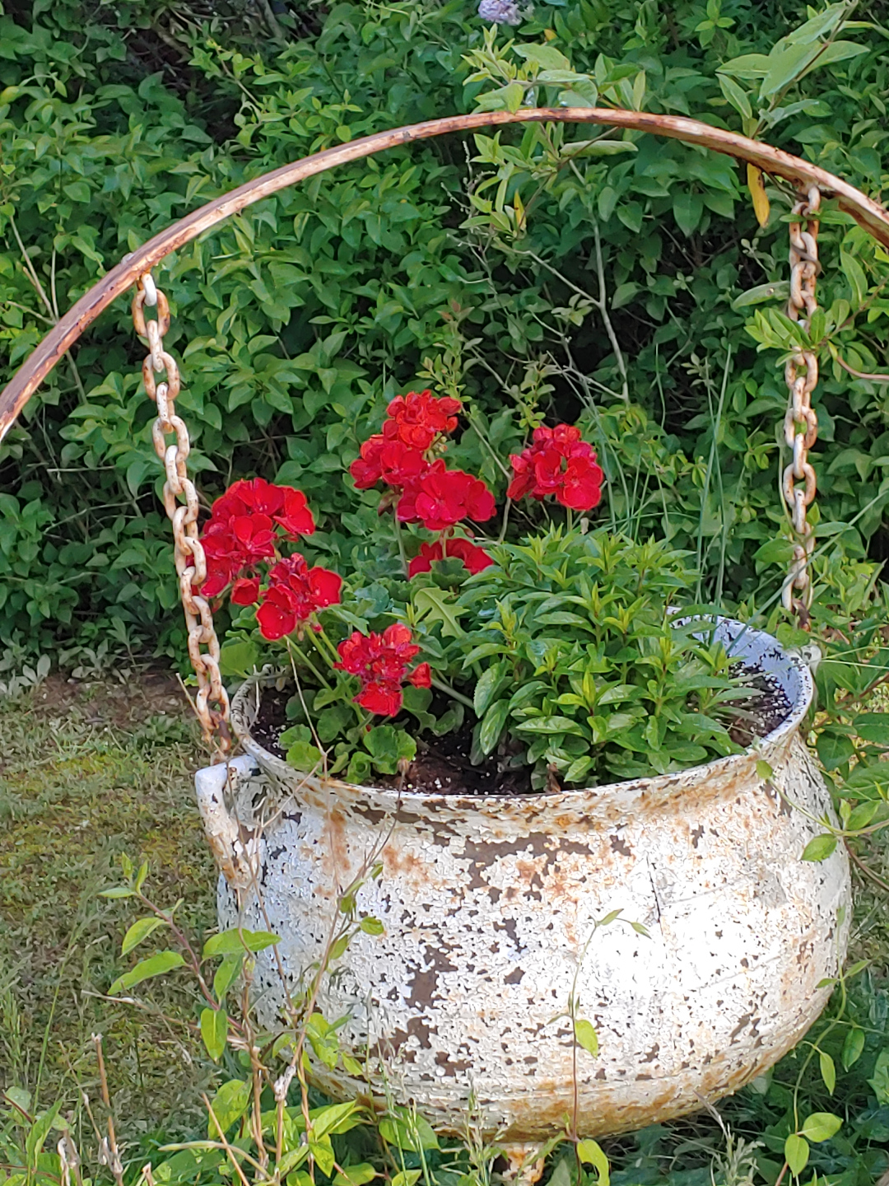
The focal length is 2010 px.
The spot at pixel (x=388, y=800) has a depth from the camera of 4.6 ft.
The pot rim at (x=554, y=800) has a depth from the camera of 4.5 ft.
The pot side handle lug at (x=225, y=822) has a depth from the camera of 4.9 ft.
